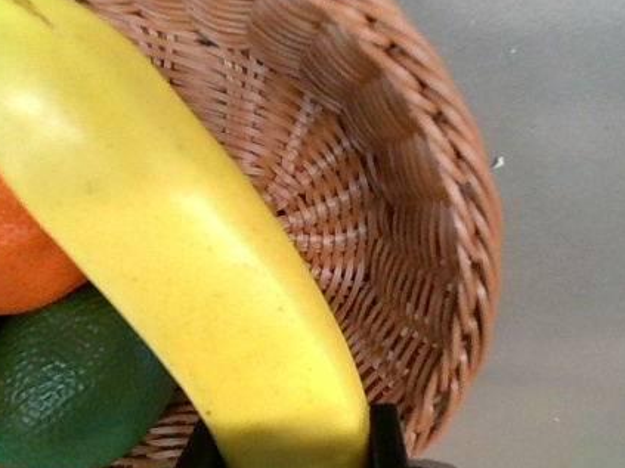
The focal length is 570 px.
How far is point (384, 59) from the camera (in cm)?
15.5
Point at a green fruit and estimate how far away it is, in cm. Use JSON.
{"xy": [71, 387], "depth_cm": 18.9}
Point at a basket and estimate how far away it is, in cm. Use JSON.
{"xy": [300, 65], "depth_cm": 18.8}
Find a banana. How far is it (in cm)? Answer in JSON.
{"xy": [93, 140], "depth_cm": 9.4}
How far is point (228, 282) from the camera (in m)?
0.108
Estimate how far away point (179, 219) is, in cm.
10.1
